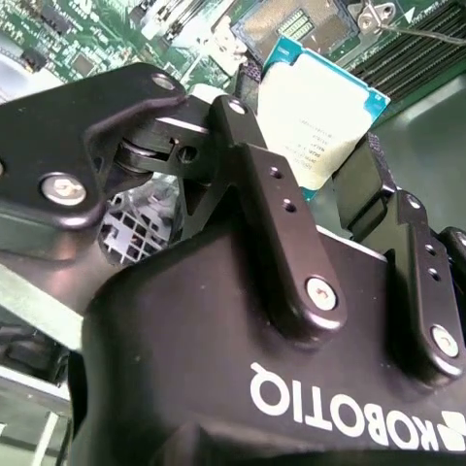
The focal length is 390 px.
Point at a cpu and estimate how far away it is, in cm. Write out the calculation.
Pixel: (325, 92)
Endpoints: (258, 93), (352, 150)
Span in the image = √((352 - 258)² + (150 - 93)²) = 110 px
Physical span ≈ 3.9 cm
Distance from the camera = focal length · physical span / span in the image = 390 · 3.9 / 110 = 13.8 cm
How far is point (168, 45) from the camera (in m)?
0.242
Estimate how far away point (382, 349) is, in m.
0.069
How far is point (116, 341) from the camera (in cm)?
5.1
